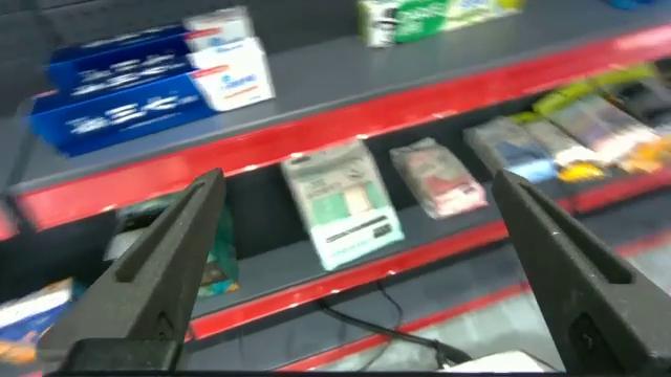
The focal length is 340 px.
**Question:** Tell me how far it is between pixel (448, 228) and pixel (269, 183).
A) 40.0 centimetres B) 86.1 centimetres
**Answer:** A) 40.0 centimetres

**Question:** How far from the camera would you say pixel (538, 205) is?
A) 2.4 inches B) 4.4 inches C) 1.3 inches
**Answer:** B) 4.4 inches

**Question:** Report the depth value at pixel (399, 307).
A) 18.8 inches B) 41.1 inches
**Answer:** B) 41.1 inches

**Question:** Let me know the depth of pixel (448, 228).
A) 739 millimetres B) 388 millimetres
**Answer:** A) 739 millimetres

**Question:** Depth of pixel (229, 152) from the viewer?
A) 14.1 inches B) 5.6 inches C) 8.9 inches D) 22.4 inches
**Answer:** A) 14.1 inches

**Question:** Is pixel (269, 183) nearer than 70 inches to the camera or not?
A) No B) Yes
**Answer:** B) Yes

